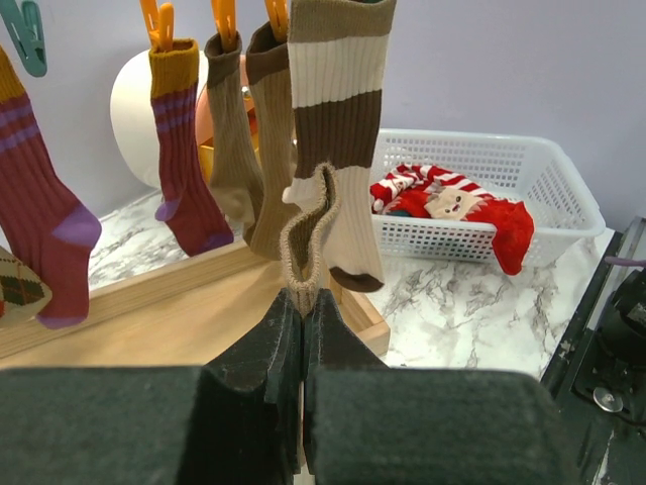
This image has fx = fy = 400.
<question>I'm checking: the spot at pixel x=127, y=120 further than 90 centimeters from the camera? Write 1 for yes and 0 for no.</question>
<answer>0</answer>
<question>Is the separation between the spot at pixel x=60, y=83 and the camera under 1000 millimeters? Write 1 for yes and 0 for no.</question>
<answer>1</answer>
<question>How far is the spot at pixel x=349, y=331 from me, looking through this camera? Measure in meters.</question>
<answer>approx. 0.099 meters</answer>
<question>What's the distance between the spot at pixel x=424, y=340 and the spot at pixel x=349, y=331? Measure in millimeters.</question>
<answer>approx. 452 millimeters</answer>
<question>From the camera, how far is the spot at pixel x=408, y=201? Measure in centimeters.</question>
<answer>approx. 65.2 centimeters</answer>
